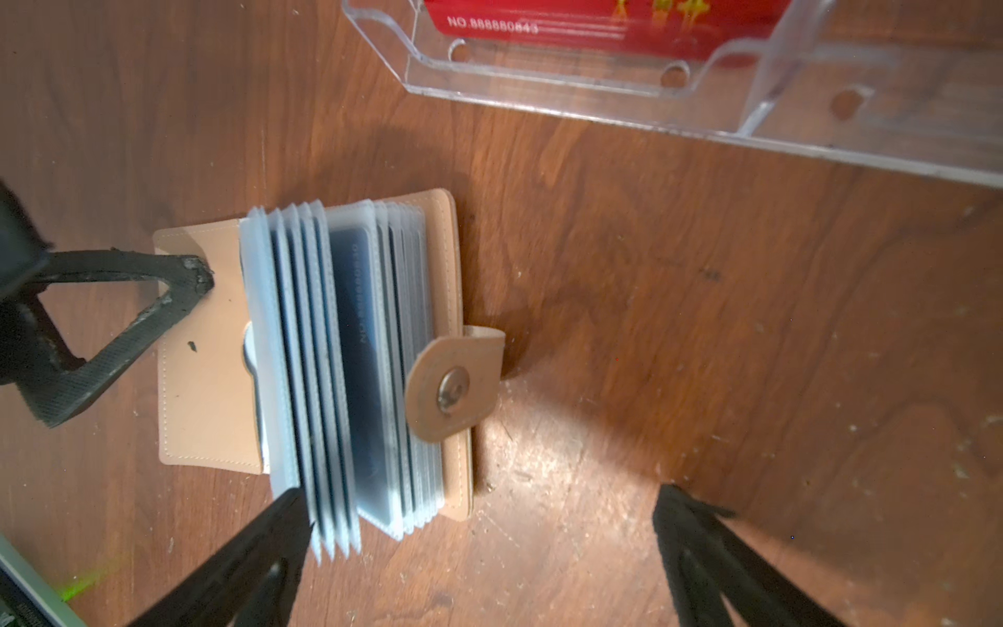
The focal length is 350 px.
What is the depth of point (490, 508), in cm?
12.5
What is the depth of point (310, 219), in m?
0.092
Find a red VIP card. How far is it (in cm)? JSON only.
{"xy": [680, 29], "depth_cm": 8.0}
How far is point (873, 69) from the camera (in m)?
0.076
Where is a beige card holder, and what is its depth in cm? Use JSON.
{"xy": [207, 421], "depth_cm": 17.3}
